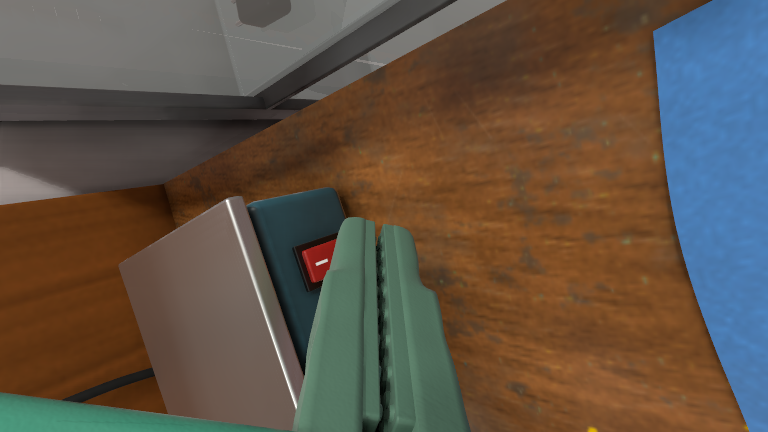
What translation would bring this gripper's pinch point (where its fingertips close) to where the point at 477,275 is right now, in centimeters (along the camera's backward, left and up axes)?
(0.3, -4.0, -2.0)

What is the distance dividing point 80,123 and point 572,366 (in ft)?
1.142

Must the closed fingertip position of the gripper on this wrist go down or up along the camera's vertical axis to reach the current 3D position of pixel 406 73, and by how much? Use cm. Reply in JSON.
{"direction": "up", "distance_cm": 5.7}

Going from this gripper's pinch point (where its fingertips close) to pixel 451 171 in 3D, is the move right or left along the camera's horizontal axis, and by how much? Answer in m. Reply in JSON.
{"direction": "right", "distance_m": 0.030}

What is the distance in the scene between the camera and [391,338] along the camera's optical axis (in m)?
0.080

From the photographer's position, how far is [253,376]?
140mm

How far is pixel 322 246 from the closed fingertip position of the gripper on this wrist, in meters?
0.021

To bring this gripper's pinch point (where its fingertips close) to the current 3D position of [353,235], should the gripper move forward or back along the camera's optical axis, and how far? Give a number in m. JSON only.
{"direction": "back", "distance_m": 0.035}

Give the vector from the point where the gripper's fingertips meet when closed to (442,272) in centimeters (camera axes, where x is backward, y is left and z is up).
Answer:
(-0.6, -2.8, -2.0)

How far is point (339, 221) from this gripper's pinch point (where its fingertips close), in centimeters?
2.5

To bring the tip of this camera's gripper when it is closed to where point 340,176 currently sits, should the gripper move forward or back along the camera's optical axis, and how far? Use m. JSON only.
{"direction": "forward", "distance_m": 0.029}

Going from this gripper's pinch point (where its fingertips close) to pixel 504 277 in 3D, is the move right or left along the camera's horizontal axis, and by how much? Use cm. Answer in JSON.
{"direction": "right", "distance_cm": 4.8}

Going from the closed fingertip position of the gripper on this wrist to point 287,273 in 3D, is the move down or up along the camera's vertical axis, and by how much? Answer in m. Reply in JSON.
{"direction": "down", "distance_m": 0.018}

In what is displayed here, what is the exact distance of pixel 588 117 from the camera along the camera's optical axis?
11.0 cm

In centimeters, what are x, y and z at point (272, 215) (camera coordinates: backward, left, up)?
(-14.2, 4.2, 0.0)

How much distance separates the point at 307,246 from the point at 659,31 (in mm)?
126

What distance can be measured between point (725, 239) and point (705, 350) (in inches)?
1.29

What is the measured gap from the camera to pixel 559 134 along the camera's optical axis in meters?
0.116

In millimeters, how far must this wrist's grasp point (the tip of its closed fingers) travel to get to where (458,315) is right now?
51

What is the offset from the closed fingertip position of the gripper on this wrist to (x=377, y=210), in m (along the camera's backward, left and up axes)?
(-0.020, -0.002, 0.005)
